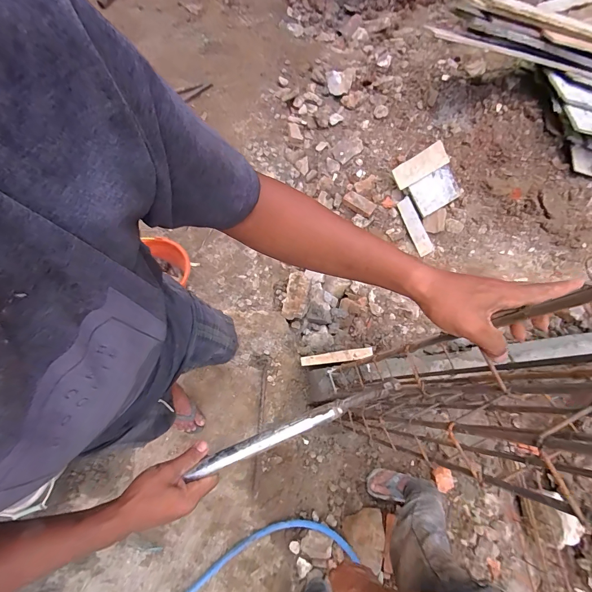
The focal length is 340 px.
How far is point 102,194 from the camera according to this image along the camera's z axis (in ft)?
0.79

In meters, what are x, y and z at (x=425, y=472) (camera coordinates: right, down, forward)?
(0.541, 0.739, 1.424)

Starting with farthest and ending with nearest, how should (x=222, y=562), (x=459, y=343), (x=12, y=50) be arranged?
(x=459, y=343)
(x=222, y=562)
(x=12, y=50)

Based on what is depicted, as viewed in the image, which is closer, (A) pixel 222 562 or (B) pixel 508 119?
(A) pixel 222 562

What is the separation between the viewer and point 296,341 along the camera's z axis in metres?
1.52

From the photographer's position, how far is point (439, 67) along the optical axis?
1.78m

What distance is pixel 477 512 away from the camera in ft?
4.64

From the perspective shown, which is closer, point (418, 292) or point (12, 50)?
point (12, 50)

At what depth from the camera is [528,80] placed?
1.53m

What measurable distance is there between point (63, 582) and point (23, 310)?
1.36m

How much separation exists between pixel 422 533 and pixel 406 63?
212.7 cm

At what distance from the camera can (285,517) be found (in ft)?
4.11

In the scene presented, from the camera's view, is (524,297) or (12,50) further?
(524,297)

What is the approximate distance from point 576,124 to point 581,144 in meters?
0.12

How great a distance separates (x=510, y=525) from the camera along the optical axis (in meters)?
1.40

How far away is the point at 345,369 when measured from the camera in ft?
4.16

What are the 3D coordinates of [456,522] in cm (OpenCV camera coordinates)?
(65.3, 91.8, 138.0)

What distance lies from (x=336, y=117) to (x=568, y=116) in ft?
3.29

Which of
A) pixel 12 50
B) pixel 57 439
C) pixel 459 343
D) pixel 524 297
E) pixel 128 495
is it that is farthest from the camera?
pixel 459 343

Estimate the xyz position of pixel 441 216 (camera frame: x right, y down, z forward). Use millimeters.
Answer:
(694, -377, 1620)

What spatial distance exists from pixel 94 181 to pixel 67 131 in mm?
32

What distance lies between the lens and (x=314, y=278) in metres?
1.59

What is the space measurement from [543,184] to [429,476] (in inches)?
54.28
